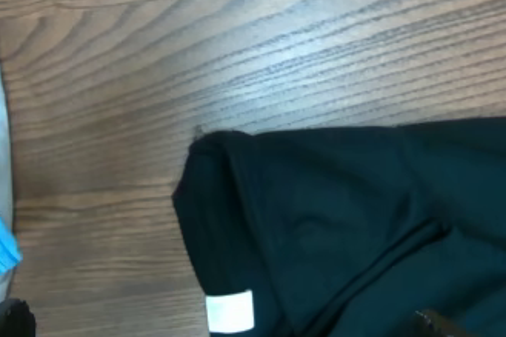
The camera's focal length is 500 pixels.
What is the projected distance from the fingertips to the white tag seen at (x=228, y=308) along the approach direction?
Roughly 7 in.
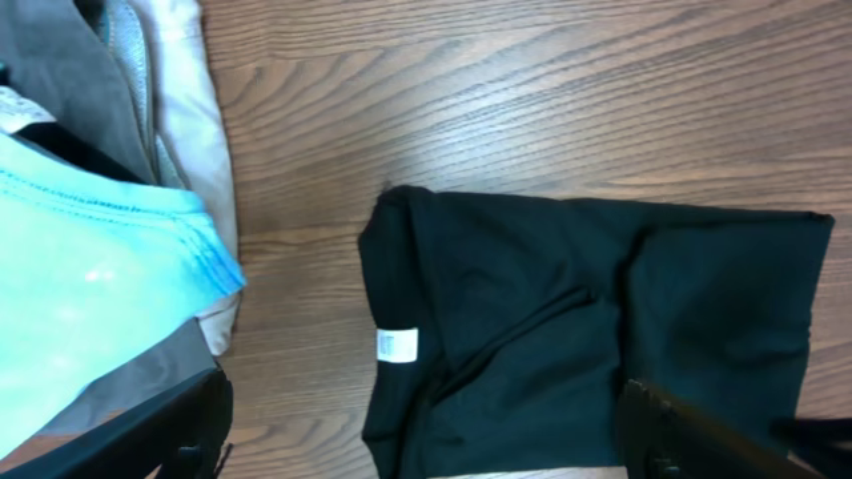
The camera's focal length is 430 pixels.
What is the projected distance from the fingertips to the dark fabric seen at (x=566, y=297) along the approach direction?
Roughly 8 in.
